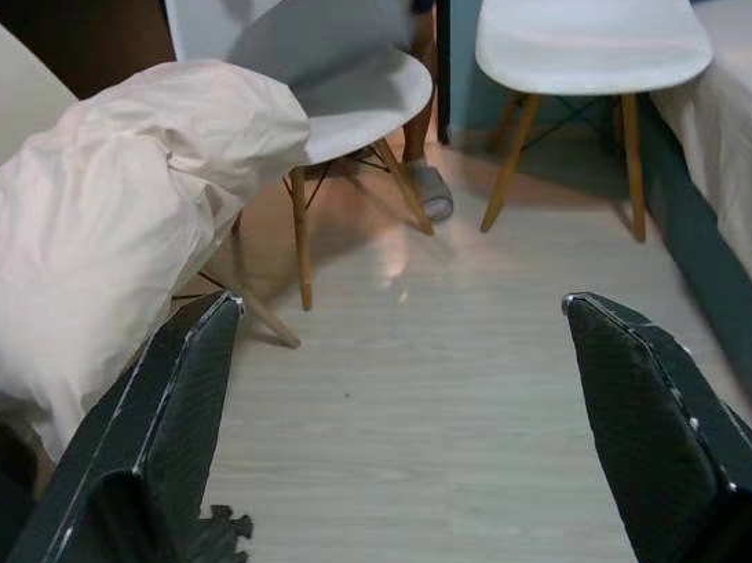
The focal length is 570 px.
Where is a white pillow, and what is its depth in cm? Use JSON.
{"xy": [57, 260], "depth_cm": 59.5}
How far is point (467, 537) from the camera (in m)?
0.820
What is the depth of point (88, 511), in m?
0.063
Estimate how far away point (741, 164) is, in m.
0.888
